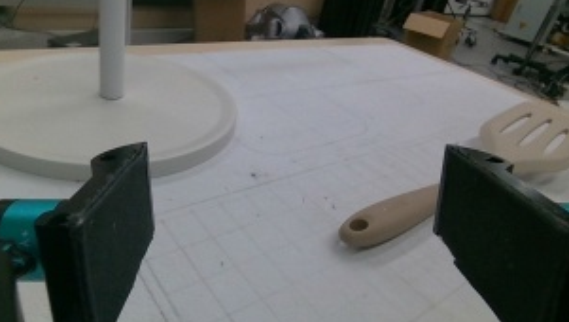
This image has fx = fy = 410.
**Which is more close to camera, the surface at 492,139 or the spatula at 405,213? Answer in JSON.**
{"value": "spatula at 405,213"}

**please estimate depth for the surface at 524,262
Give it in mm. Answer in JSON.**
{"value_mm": 75}

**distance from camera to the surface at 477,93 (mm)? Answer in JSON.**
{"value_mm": 580}

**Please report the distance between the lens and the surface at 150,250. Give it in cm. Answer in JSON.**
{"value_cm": 21.3}

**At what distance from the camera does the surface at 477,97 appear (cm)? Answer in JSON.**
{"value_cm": 56.3}

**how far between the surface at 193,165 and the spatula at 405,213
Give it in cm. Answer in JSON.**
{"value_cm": 14.5}

